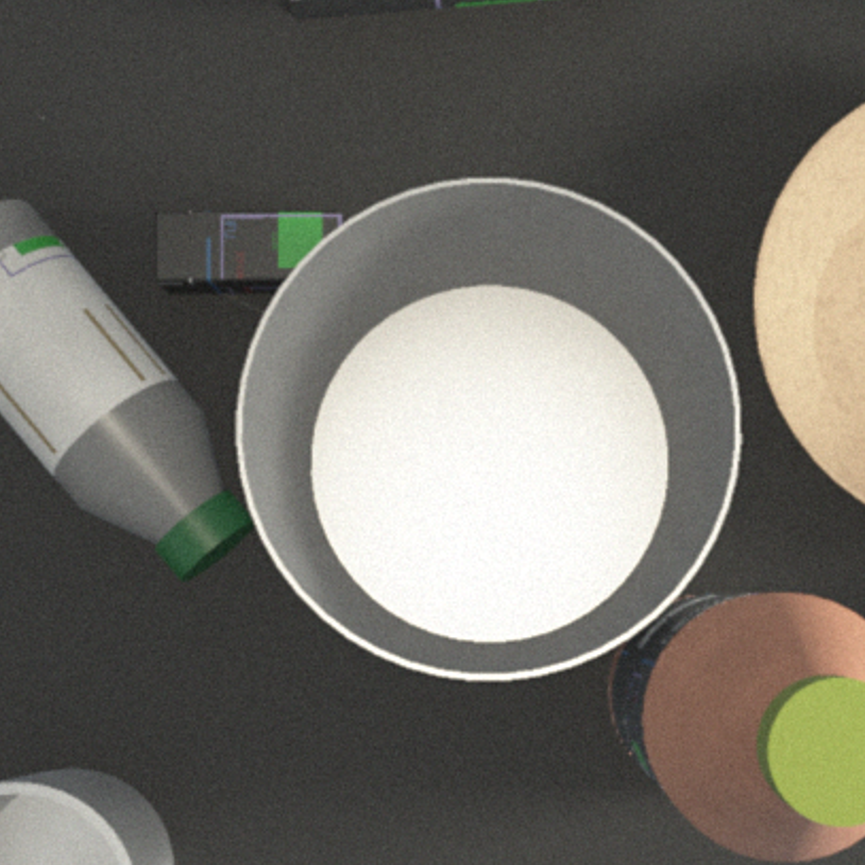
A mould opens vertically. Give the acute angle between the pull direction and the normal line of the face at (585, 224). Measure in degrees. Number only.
89
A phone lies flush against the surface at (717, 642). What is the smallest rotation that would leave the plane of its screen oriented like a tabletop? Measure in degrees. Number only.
63
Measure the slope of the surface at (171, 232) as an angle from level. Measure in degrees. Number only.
0
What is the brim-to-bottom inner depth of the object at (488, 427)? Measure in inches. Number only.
3.9
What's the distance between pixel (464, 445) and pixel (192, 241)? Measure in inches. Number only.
4.3
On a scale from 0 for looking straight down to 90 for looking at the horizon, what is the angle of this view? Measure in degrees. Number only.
7
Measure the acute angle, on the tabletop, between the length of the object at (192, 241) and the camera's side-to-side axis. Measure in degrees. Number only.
0
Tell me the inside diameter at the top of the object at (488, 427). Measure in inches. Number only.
5.1
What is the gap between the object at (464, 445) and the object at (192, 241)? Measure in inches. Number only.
0.5
